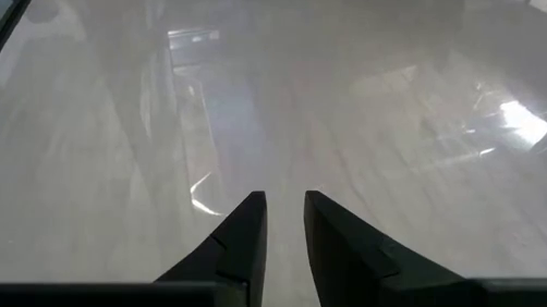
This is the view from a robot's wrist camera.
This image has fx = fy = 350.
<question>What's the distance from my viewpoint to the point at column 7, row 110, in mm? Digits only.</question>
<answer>211</answer>
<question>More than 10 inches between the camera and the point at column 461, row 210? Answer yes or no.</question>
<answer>No</answer>
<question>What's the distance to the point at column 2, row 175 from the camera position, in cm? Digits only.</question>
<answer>17.4</answer>
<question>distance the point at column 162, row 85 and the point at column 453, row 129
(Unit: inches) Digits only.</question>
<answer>6.7</answer>
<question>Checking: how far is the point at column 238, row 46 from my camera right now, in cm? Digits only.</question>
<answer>26.0</answer>
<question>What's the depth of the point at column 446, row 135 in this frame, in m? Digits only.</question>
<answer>0.190</answer>
